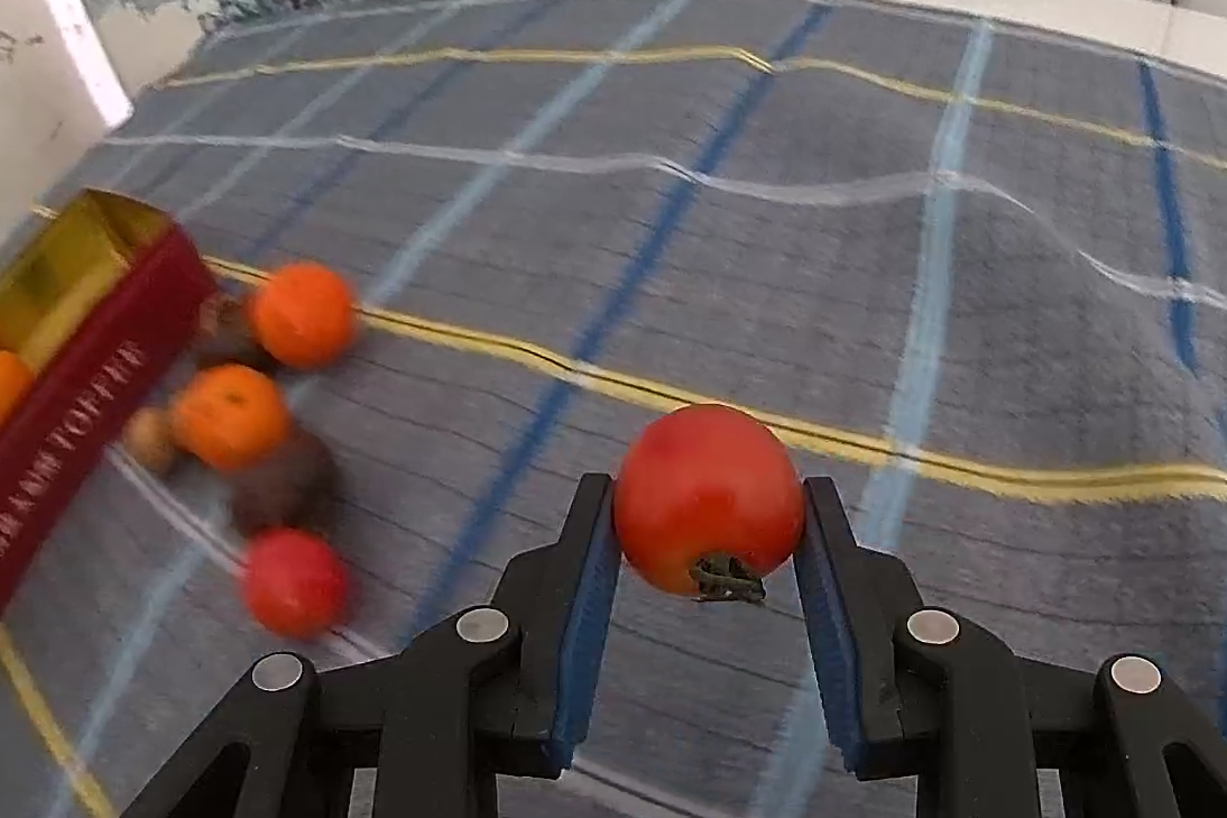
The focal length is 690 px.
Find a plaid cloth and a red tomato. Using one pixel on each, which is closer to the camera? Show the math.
Plaid cloth: pixel (1036, 283), depth: about 20.1 cm
Red tomato: pixel (706, 501), depth: about 10.2 cm
Depths: 10.2 < 20.1
Closer to the camera: red tomato
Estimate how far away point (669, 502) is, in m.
0.104
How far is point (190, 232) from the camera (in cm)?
32.7
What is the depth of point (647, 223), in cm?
27.1
